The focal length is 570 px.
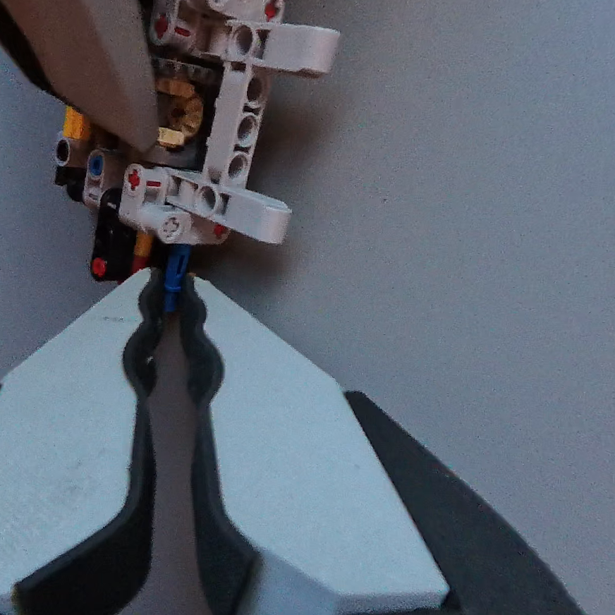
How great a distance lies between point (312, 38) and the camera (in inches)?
4.38

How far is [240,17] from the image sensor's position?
11.9 centimetres

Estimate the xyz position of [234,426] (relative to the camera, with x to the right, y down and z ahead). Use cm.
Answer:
(-1.2, 1.9, 8.7)

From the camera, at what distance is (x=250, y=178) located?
0.141 m

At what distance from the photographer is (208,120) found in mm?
134

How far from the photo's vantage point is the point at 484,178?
0.369 feet

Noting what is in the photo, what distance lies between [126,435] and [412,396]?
0.061m

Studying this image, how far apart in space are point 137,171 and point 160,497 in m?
0.095

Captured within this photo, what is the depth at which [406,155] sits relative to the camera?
120 millimetres

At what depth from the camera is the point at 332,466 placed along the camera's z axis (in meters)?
0.083

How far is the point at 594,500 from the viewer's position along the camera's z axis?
10.4 cm

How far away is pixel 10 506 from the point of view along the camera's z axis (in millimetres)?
66

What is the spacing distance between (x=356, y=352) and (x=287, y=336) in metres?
0.018

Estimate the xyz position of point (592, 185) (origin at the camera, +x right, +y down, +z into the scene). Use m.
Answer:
(0.042, -0.019, 0.104)

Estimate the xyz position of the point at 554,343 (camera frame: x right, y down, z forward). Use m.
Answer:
(0.039, 0.007, 0.107)
